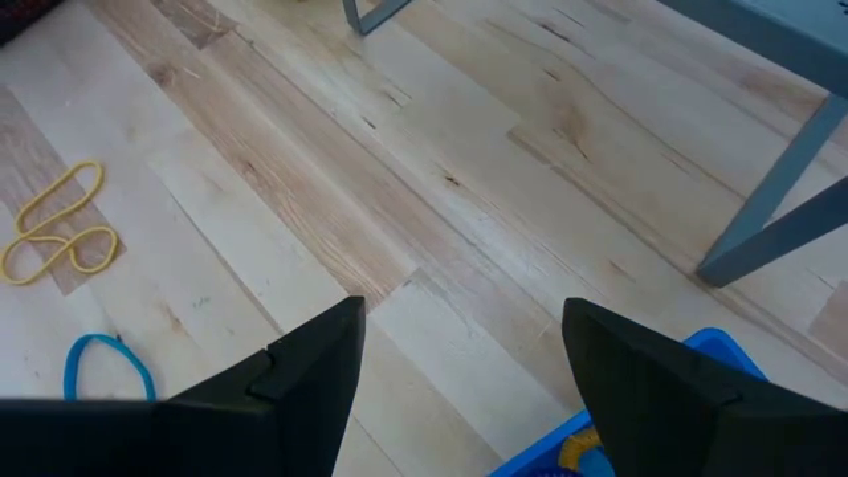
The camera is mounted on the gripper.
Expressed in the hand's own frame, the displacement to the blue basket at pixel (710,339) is 118 millimeters to the right, 54 millimeters down and 69 millimeters forward.
